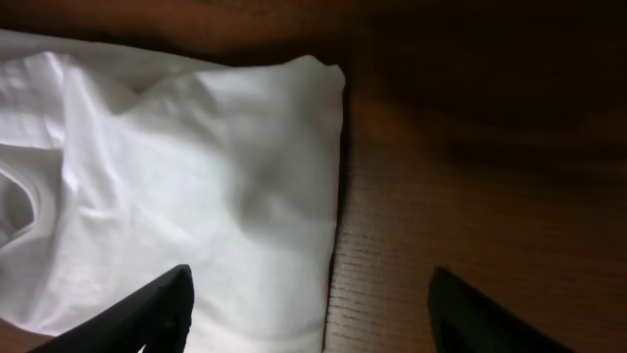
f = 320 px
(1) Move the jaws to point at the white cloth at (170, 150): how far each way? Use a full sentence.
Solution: Lining up the fingers on the white cloth at (170, 150) means moving them 5.1 centimeters left and 3.1 centimeters up.
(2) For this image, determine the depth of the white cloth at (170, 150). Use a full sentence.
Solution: The white cloth at (170, 150) is at a depth of 11.6 centimeters.
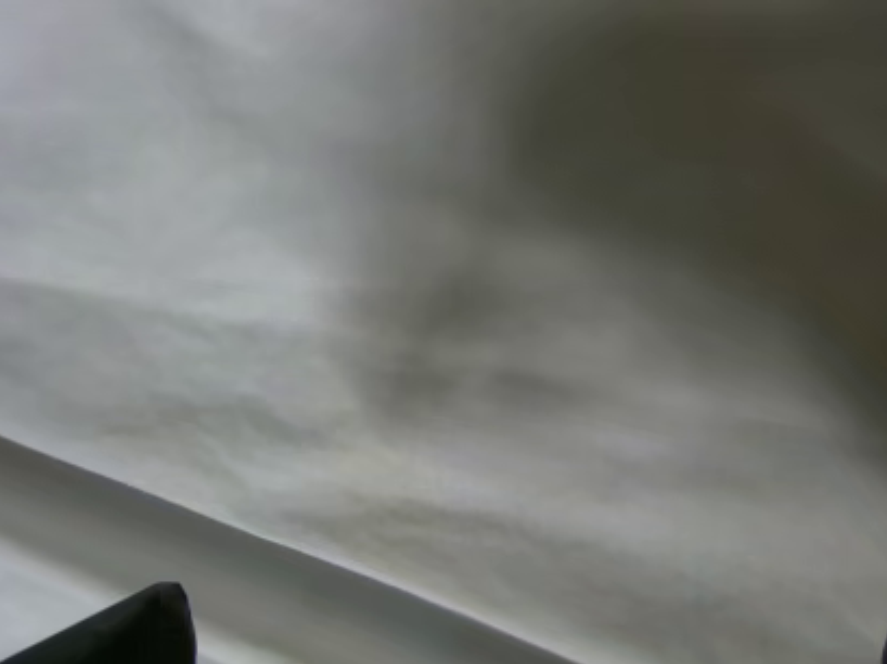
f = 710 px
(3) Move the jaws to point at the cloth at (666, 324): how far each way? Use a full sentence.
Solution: Lining up the fingers on the cloth at (666, 324) means moving them 2.1 centimeters right and 3.3 centimeters up.
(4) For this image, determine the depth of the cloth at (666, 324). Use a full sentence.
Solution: The cloth at (666, 324) is at a depth of 11.3 centimeters.
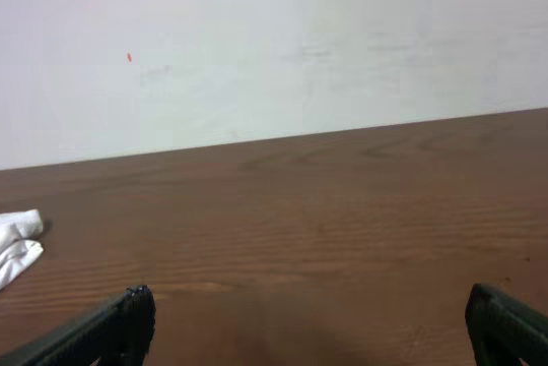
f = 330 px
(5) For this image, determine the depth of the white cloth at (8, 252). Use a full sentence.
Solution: The white cloth at (8, 252) is at a depth of 34.9 centimeters.
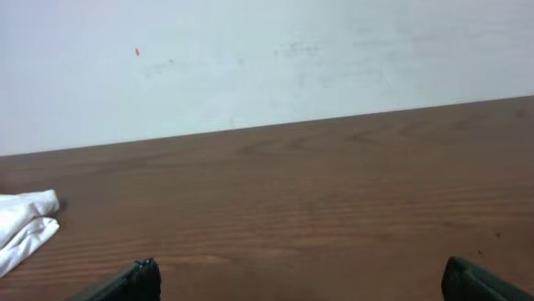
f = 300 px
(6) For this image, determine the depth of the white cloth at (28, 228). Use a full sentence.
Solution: The white cloth at (28, 228) is at a depth of 34.9 centimeters.
